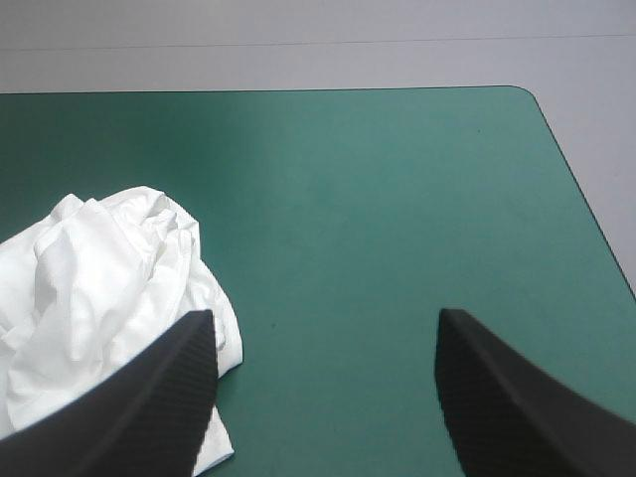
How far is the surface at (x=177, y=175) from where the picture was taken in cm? 59.6
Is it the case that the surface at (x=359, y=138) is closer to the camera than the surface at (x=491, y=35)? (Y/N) Y
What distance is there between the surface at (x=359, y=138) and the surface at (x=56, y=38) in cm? 59.8
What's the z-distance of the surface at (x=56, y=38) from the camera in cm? 86.6
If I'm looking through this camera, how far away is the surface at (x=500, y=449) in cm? 8.4
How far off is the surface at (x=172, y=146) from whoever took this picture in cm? 63.6
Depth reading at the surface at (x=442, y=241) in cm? 51.2
